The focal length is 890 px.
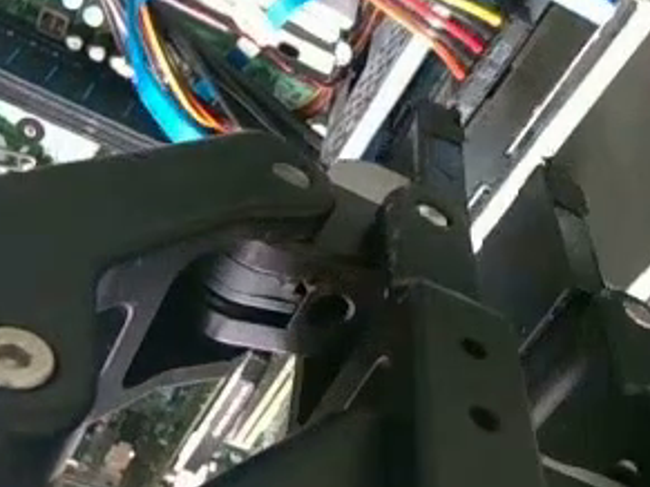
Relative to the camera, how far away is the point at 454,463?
74mm

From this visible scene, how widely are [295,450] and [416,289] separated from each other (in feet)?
0.080

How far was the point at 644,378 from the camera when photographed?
0.103 meters

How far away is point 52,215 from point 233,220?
0.021m

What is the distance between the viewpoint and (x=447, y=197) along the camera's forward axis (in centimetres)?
12.3

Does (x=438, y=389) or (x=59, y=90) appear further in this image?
(x=59, y=90)

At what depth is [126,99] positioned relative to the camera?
35.7 centimetres

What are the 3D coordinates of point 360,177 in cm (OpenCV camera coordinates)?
(0.5, -0.9, 12.8)

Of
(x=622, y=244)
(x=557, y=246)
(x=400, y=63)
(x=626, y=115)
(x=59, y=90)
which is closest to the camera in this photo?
(x=557, y=246)

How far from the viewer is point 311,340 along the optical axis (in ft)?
0.367

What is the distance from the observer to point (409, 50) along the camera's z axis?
211 mm

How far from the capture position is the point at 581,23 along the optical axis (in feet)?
0.637

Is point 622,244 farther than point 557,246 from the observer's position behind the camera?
Yes

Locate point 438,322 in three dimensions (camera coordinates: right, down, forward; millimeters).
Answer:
(12, 8, 91)

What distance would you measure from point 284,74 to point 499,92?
156 mm

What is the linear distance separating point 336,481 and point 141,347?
3.4 cm

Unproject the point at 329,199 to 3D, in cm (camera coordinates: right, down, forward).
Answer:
(0.1, -0.6, 11.6)

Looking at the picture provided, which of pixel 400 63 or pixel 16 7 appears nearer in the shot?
pixel 400 63

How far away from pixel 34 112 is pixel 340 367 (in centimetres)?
28.6

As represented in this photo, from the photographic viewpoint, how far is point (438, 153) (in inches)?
5.42

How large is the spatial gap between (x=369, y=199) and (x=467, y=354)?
3.6 centimetres

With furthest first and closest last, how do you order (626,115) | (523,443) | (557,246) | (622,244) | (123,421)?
(123,421) → (626,115) → (622,244) → (557,246) → (523,443)

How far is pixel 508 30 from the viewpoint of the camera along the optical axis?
193mm
